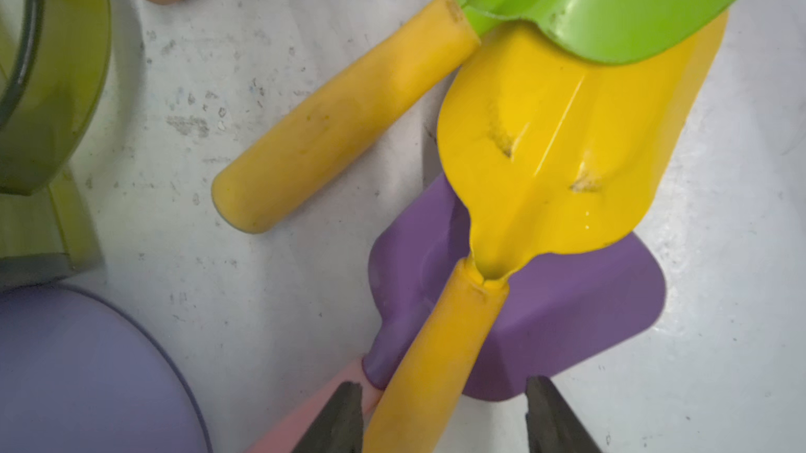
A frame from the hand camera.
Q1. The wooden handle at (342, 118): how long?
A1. ~0.095 m

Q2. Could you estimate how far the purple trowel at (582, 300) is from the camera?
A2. ~0.113 m

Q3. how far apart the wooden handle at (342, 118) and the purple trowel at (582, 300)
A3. ~0.092 m

